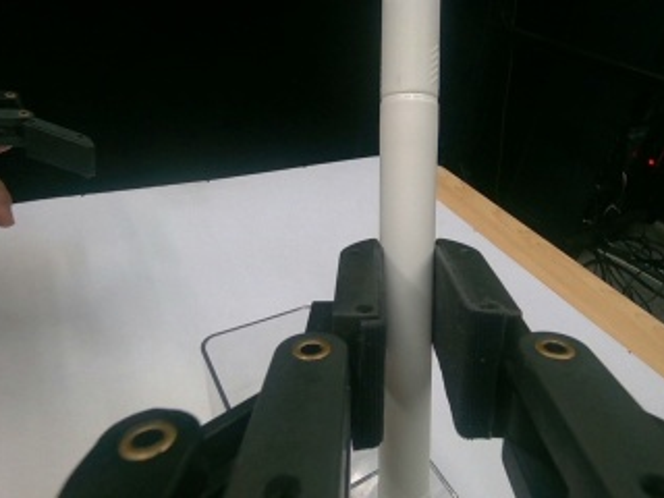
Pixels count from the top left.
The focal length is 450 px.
distance from camera to the point at (127, 121) (mm)? Answer in a sentence. I'd estimate 596 millimeters.
Who is nearer to the camera, the point at (648, 403) or the point at (536, 270)? Tell me briefly. The point at (648, 403), I think.
I need to know which is nearer the camera, the point at (582, 77) or the point at (490, 397). Tell me briefly. the point at (490, 397)
The point at (210, 333) is it farther from camera than the point at (48, 218)? Reply YES or NO. NO.
How much distance lies between the point at (536, 270) and the point at (582, 77), point to point (mm)? Tell me briefly. Close to 1276 millimeters.
